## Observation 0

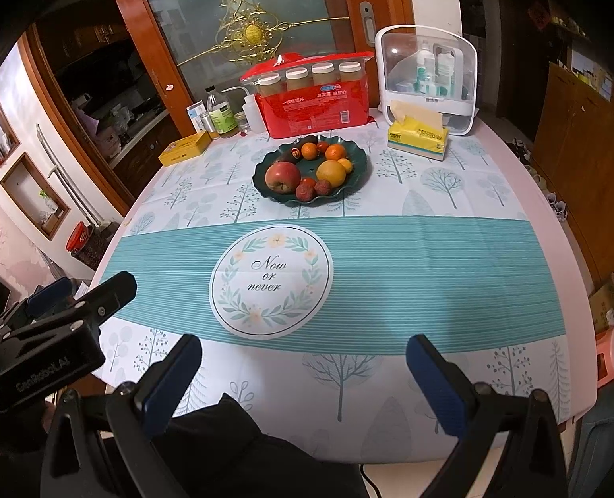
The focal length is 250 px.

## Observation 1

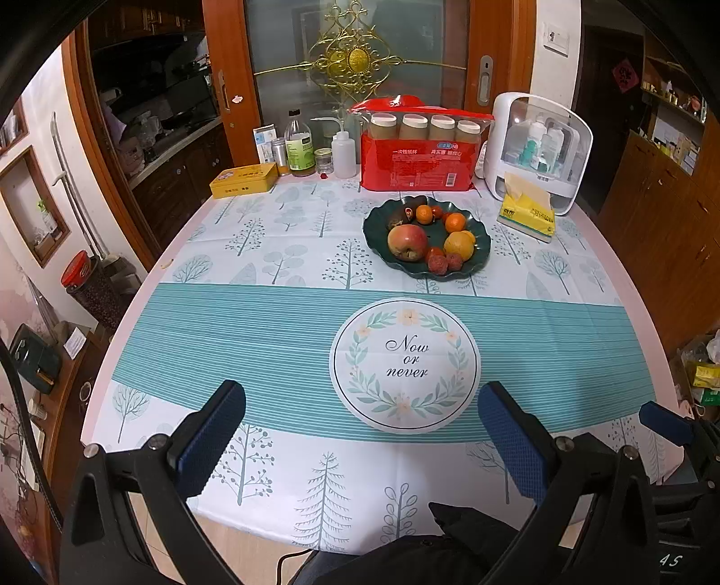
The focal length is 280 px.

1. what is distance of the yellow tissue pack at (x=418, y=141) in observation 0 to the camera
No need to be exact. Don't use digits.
Forty-six centimetres
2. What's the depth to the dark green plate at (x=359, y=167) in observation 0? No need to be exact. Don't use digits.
Forty-six centimetres
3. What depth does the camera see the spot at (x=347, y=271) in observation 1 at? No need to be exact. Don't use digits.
Forty-six centimetres
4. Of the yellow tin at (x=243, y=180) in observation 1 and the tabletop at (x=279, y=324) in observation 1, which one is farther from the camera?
The yellow tin
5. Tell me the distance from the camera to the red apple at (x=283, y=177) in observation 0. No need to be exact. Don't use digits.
Forty-three centimetres
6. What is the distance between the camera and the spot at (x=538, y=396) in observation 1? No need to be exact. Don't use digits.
Thirty centimetres
